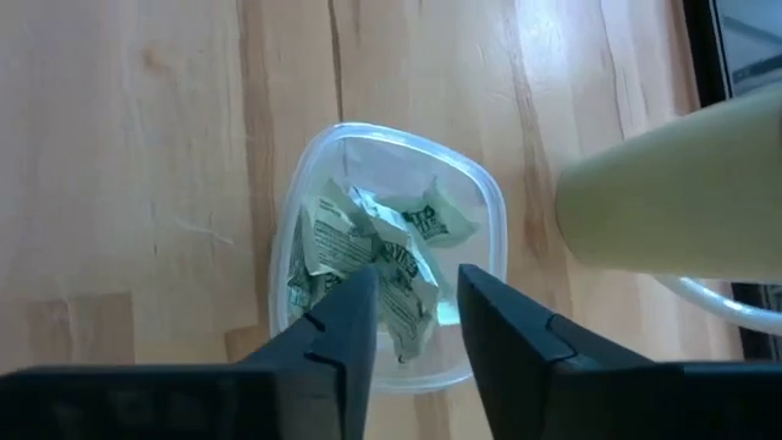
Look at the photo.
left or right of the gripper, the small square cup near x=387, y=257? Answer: left
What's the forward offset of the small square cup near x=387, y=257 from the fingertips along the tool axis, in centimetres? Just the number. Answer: 3.4
